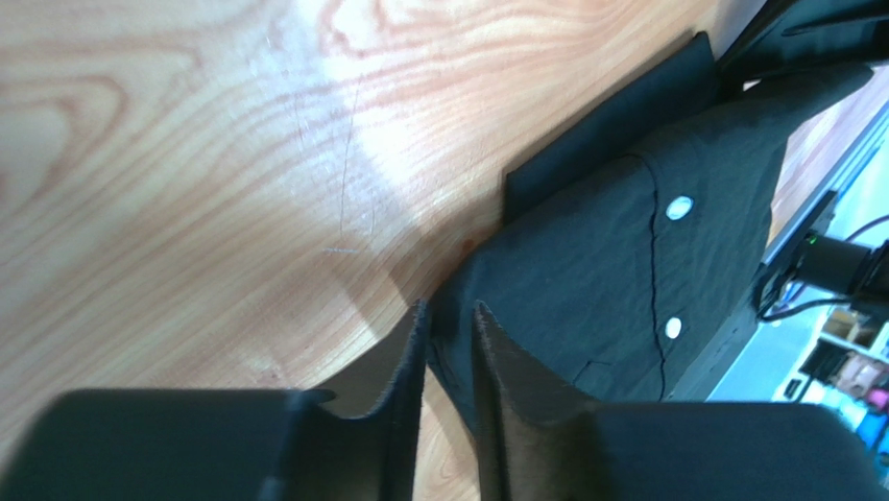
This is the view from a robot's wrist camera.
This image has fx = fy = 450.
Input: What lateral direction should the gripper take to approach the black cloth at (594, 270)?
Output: right
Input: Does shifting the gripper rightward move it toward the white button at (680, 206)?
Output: yes
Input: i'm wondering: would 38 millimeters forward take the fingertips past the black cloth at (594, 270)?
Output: no
